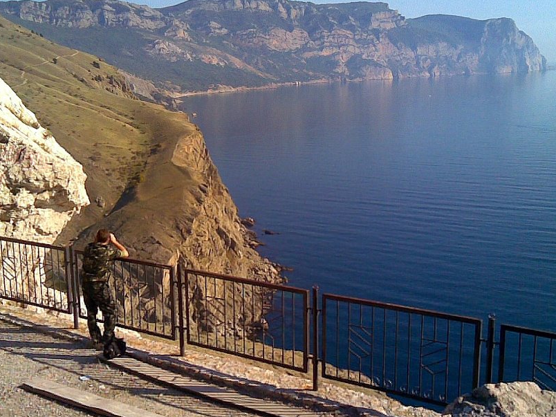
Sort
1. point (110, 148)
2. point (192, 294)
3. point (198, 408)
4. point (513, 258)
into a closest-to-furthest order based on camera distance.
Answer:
point (198, 408) → point (192, 294) → point (513, 258) → point (110, 148)

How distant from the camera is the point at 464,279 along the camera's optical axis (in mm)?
38398

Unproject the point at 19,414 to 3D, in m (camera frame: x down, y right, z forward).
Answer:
(2.41, -3.01, 7.13)

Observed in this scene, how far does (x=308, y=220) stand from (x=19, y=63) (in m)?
47.6

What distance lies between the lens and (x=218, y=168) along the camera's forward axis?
261 ft

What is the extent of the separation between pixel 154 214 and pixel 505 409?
1332 inches

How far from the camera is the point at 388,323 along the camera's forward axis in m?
32.4

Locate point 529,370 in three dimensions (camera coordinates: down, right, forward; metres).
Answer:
(6.50, 10.10, 24.71)

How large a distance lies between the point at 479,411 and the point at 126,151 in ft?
162

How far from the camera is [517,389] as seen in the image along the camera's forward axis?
14.1ft

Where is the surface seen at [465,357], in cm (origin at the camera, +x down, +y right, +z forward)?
(682, 854, 2804)

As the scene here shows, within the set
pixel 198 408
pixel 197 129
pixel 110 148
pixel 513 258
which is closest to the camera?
pixel 198 408

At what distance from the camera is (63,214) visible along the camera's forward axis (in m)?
12.8

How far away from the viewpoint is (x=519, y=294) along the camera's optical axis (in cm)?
3554

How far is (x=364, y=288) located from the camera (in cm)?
3922

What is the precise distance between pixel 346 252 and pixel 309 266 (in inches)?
125

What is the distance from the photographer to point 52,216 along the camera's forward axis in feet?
41.3

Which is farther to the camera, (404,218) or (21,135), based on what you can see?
(404,218)

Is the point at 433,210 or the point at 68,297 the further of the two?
the point at 433,210

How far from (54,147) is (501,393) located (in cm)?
1067

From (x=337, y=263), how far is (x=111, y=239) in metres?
36.0

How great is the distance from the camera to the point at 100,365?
8.58m

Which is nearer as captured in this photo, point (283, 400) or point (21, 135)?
point (283, 400)
